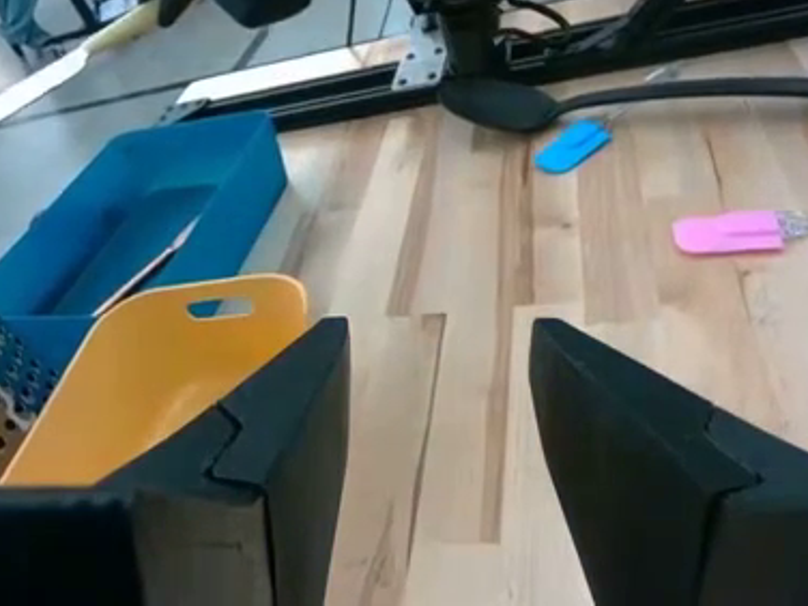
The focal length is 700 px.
Operator: How far is the pink spatula from my fingertips? Use cm.
Robot: 38.2 centimetres
